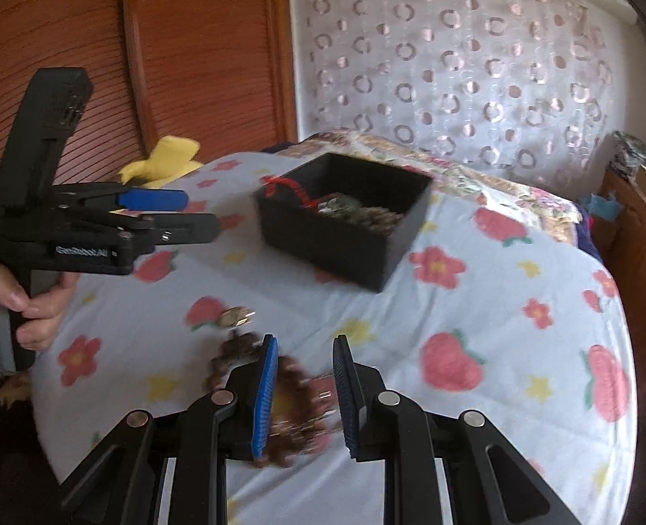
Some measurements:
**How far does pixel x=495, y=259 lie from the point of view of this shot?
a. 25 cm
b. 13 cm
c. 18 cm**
a

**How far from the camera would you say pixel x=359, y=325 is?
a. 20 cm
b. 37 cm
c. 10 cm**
a

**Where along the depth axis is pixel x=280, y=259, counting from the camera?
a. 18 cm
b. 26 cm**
b

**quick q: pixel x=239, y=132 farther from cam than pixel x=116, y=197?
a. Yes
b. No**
a

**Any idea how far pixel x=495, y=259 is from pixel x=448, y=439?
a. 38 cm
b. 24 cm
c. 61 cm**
b

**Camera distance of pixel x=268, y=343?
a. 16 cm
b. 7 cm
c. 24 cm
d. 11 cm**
d

